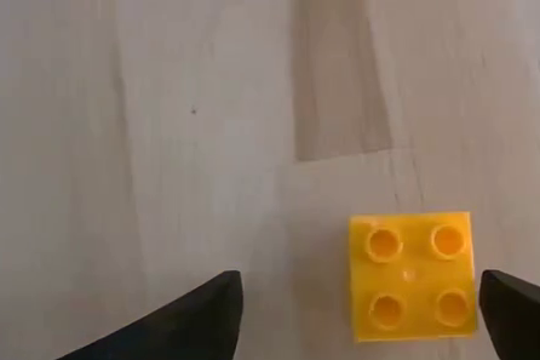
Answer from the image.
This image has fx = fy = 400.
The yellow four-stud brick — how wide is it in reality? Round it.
The yellow four-stud brick is approximately 3 cm in width.

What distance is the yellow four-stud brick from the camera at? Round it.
The camera's distance to the yellow four-stud brick comes out to 10 cm.

